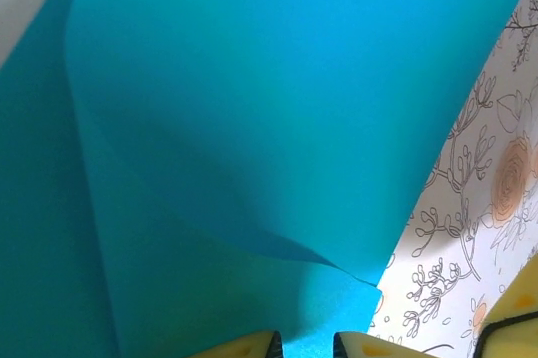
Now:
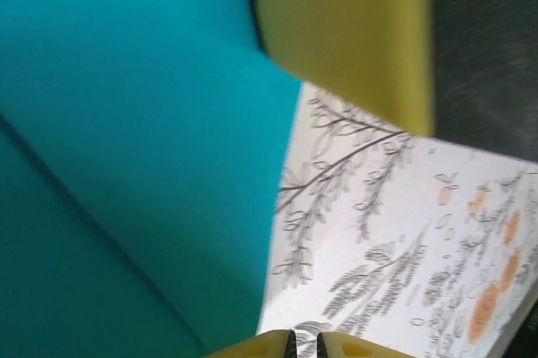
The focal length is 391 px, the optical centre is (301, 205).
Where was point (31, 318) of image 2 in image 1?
out of view
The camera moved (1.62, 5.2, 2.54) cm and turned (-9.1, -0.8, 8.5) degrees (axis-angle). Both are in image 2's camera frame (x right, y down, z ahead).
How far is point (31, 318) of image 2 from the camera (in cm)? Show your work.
Same point in image 1: out of view, so can't triangulate
Depth ≈ 6.5 cm
